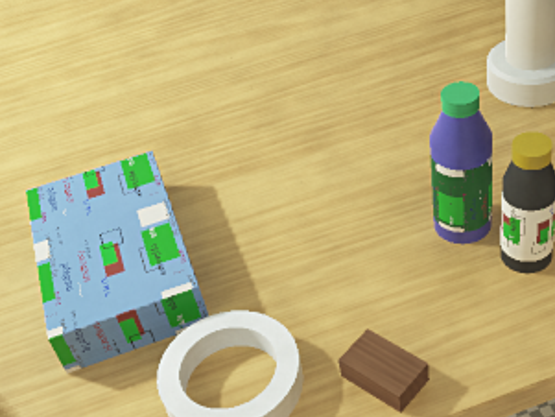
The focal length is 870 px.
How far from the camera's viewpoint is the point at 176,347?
68.8 cm

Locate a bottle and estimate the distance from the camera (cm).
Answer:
[530, 203], 66.0 cm

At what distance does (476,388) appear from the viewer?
643 mm

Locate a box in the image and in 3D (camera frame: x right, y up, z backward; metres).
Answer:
(111, 262), at (-0.138, -0.046, -0.737)

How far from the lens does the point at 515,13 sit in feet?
2.705

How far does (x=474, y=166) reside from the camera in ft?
2.267

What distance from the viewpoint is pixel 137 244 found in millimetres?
749

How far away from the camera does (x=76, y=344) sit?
0.699 m

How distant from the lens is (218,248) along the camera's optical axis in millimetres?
796
